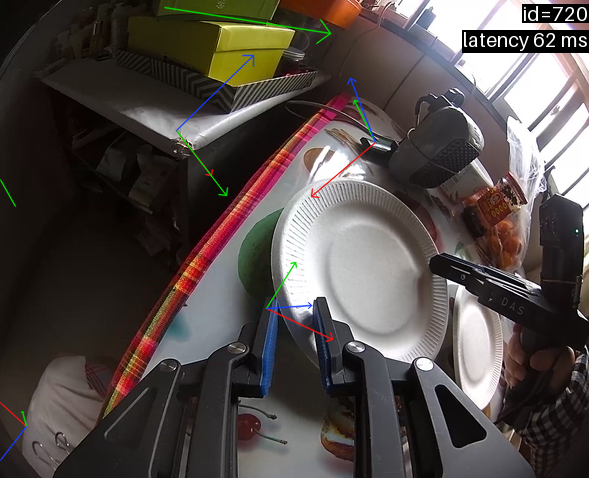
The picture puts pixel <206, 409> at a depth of 0.047m.
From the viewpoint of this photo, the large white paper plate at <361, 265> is 0.175m away.
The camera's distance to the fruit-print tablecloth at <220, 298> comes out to 0.130m.
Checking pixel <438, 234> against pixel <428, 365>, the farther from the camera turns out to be pixel <438, 234>.
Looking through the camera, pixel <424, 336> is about 0.159m away.
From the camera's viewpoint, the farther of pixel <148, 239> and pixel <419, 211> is pixel <148, 239>.
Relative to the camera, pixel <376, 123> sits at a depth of 0.345m.
